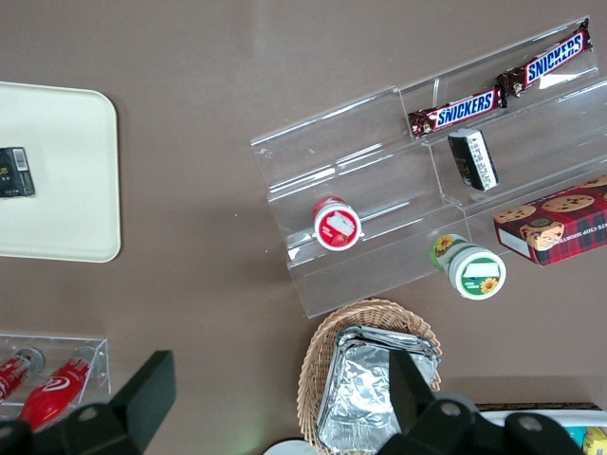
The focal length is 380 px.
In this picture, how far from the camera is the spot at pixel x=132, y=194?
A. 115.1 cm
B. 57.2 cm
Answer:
B
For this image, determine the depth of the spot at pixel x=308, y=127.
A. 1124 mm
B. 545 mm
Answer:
B
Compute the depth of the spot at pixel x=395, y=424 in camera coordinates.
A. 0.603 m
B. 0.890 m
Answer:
A
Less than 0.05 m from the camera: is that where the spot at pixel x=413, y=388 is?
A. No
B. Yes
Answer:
A
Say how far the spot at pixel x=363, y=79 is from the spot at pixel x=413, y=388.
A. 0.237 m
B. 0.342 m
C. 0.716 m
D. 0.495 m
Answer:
D
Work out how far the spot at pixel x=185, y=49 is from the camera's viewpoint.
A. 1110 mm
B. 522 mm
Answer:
B
